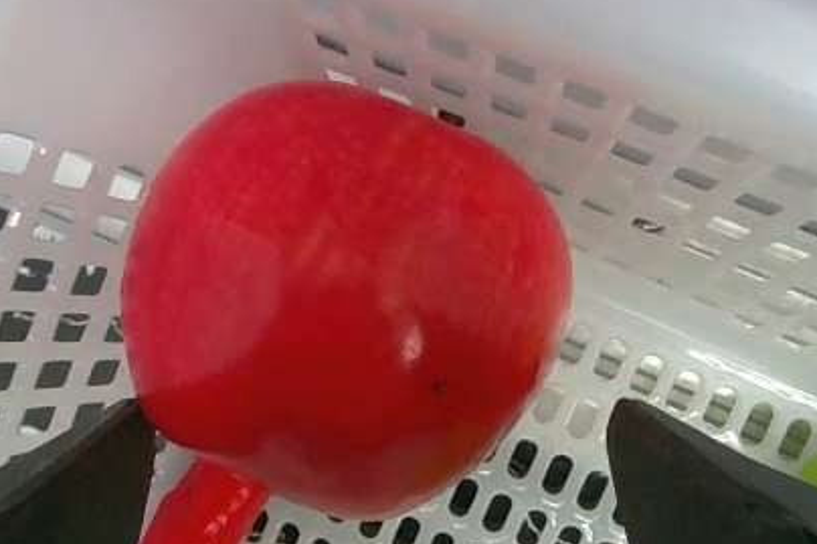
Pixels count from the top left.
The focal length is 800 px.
To set a cup down right next to the white basket at x=789, y=183, which side of the image should it go on, right or left? -> right
When adding a border on one side to centre the red chili at x=191, y=542, which side is left without a border, left or right? -> right
